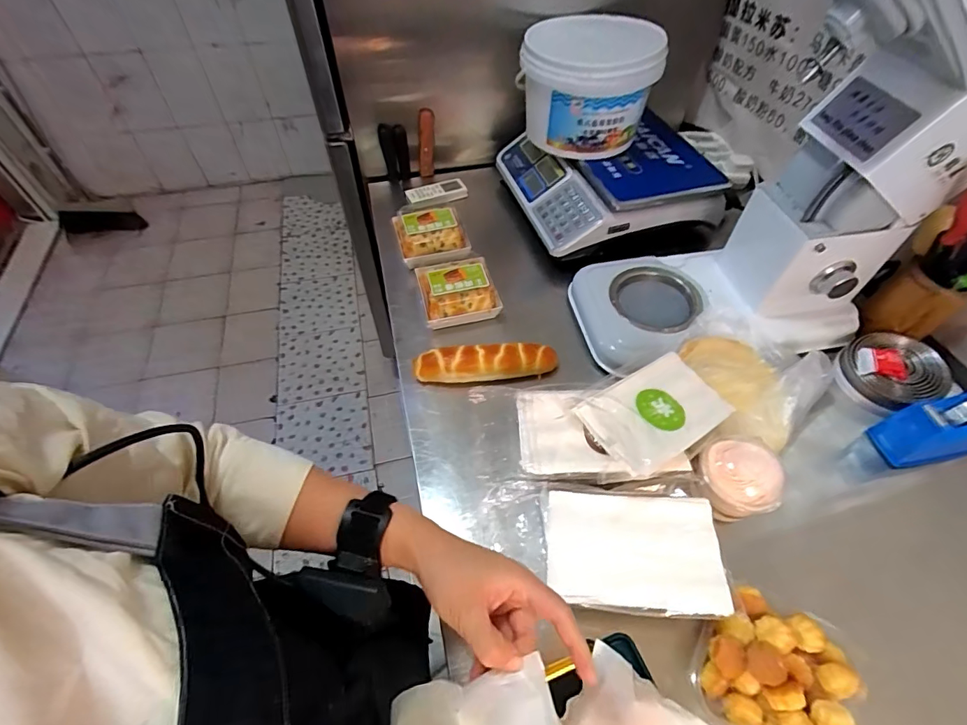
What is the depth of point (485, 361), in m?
0.651
